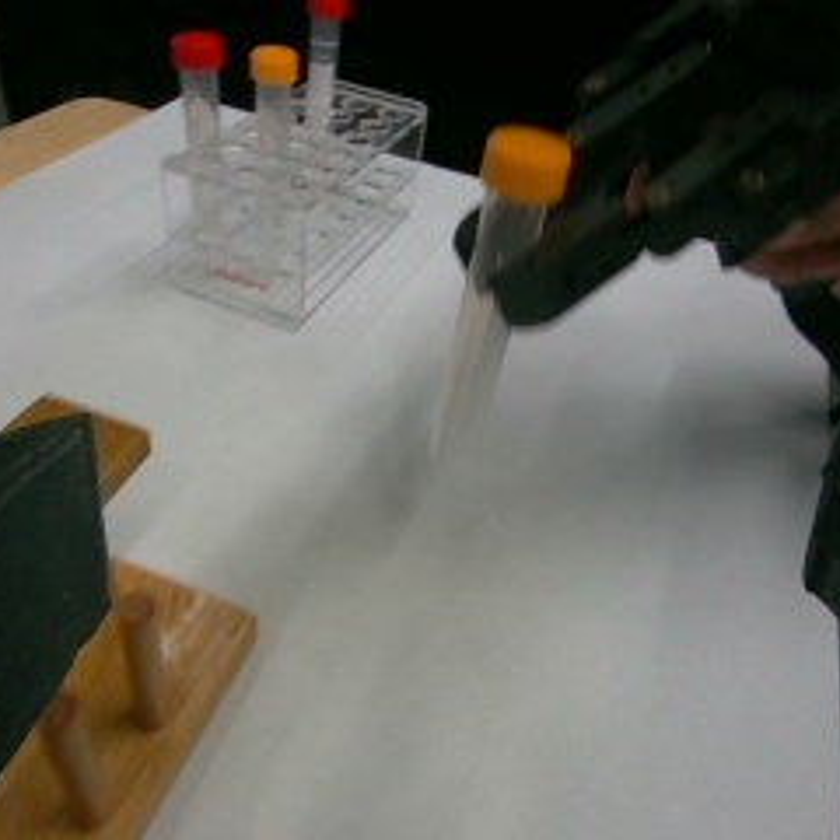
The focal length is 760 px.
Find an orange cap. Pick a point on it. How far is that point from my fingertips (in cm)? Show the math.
Where the fingertips would meet: pixel (449, 471), depth ≈ 11.4 cm
Orange cap: pixel (526, 155), depth ≈ 18.0 cm
Ahead = object depth - fingertip depth = 18.0 - 11.4 = 6.6 cm
Right of the fingertips ≈ 2.4 cm
Down from the fingertips ≈ -7.0 cm
Straight-line distance = √(ahead² + right² + down²) = √(6.6² + 2.4² + (-7.0)²) = 9.9 cm
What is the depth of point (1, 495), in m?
0.07
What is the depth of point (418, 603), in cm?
28.0
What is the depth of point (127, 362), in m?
0.36
